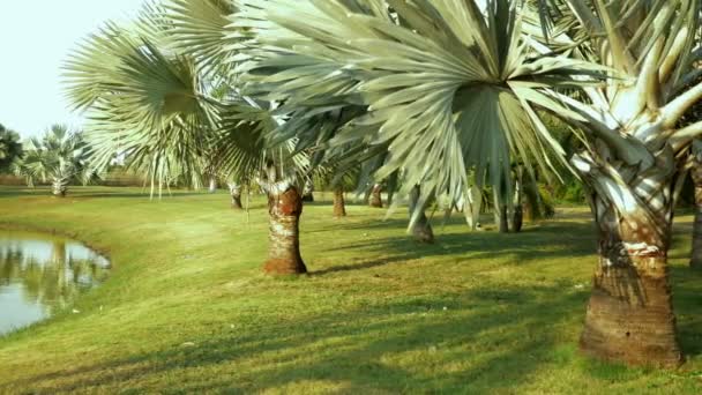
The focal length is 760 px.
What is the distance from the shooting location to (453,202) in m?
5.63

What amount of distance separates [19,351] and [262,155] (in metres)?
5.15

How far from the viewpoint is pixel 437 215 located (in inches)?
1264

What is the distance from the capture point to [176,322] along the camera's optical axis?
10.5 meters

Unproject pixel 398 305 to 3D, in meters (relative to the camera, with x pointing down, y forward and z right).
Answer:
(1.60, 11.23, 0.71)

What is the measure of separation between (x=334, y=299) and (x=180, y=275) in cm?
713

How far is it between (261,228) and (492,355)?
20.5m

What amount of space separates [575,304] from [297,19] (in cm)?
726

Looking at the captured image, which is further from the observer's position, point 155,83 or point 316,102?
point 155,83

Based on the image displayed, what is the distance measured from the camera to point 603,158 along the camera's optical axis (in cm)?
732

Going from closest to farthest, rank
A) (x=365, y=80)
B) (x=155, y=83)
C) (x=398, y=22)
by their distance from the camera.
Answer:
(x=365, y=80), (x=398, y=22), (x=155, y=83)

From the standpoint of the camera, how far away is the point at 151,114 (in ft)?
37.2

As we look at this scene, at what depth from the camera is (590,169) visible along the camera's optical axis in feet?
24.1

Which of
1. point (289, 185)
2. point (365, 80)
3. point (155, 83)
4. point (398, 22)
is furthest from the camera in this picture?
point (289, 185)

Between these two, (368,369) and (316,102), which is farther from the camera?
(368,369)

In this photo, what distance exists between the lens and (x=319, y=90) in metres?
6.10

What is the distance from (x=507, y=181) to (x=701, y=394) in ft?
8.99

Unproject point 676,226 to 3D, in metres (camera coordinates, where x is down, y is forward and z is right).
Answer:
(0.99, 25.56, 10.94)

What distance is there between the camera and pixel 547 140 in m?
5.52

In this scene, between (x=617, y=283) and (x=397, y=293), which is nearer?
(x=617, y=283)

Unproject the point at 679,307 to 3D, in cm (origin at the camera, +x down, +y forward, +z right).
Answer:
(160, 1102, 477)

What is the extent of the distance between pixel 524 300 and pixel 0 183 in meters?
67.7

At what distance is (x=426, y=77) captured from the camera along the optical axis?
5562 mm
